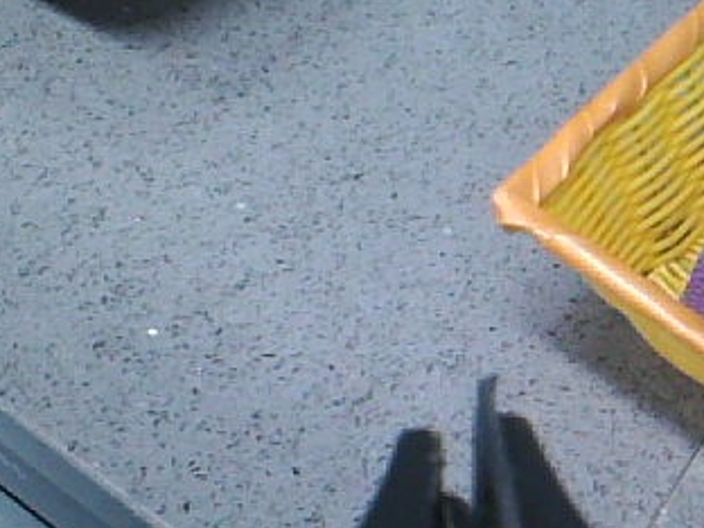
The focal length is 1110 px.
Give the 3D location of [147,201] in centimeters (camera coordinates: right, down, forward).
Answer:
(-7.8, -2.4, 43.3)

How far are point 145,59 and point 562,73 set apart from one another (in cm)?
17.9

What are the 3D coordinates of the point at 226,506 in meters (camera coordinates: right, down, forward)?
(-0.038, 0.075, 0.355)

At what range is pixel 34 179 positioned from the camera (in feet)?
1.452

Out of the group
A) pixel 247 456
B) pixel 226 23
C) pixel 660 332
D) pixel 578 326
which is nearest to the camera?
pixel 660 332

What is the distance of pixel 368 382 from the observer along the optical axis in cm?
38.1

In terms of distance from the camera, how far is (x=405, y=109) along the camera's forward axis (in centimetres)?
46.0

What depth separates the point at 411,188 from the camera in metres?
0.433

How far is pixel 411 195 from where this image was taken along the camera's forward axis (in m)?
0.431

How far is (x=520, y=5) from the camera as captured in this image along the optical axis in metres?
0.499

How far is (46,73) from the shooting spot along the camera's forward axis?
0.479m

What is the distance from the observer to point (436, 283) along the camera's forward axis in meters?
0.405

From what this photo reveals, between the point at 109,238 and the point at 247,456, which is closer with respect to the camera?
the point at 247,456

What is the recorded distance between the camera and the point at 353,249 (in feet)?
1.365

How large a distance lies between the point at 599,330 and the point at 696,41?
0.110 metres

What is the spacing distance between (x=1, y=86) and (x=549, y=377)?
0.260m

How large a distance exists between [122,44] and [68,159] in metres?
0.068

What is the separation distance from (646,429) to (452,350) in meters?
0.071

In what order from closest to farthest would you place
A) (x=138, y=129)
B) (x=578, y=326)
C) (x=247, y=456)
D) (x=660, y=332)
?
(x=660, y=332), (x=247, y=456), (x=578, y=326), (x=138, y=129)

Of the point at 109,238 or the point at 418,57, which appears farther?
the point at 418,57

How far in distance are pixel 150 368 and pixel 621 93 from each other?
0.184 metres

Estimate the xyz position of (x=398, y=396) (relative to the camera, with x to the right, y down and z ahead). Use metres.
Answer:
(0.016, 0.044, 0.377)
